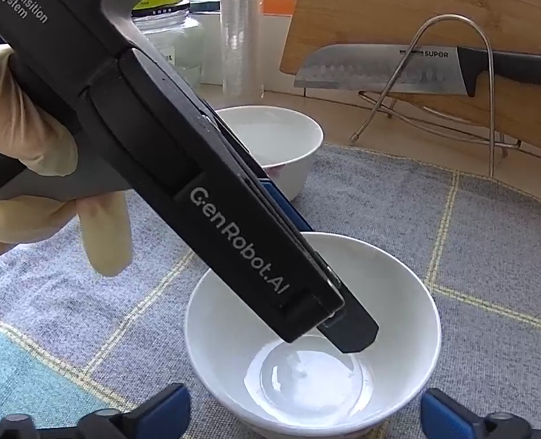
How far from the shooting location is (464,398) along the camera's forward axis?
18.6 centimetres

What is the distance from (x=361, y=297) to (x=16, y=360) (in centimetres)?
20.5

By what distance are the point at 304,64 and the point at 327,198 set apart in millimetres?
175

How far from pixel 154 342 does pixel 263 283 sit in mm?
146

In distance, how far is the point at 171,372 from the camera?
0.21m

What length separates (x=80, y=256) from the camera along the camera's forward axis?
0.28m

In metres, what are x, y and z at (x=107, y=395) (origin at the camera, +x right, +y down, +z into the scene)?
(-0.089, 0.089, 0.195)

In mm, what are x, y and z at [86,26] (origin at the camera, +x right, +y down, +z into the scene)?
(-46, -50, 90)

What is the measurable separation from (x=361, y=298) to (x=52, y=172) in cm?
13.1

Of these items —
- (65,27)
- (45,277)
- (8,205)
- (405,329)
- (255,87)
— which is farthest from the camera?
(255,87)

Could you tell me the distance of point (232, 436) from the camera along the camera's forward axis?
177mm

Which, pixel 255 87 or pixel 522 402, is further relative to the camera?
pixel 255 87

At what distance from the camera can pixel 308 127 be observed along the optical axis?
1.073 ft

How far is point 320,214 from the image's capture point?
0.32m

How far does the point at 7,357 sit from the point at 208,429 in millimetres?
140

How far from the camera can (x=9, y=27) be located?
3.33 inches

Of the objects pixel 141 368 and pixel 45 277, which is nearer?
pixel 141 368

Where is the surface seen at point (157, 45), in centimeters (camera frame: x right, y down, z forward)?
(-13.9, -21.6, 46.8)

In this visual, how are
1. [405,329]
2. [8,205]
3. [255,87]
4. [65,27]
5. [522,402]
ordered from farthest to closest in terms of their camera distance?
[255,87] > [522,402] > [405,329] > [8,205] > [65,27]

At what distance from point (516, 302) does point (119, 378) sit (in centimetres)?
25.2

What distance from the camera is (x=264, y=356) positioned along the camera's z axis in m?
0.17

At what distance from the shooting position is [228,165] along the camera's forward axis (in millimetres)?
95

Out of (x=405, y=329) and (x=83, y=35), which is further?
(x=405, y=329)
